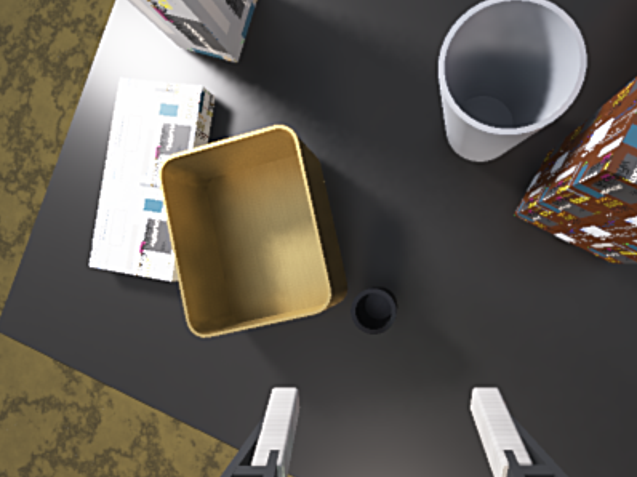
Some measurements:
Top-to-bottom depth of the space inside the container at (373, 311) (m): 0.042
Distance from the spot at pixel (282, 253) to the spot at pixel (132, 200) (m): 0.129
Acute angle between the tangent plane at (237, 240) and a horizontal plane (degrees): 0
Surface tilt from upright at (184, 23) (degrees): 0
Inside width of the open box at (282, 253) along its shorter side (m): 0.097
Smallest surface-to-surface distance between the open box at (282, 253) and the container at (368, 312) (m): 0.012
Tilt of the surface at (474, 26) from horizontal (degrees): 83
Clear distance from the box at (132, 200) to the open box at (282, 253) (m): 0.005
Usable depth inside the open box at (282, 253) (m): 0.062
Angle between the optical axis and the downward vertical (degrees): 14
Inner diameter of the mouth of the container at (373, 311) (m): 0.025
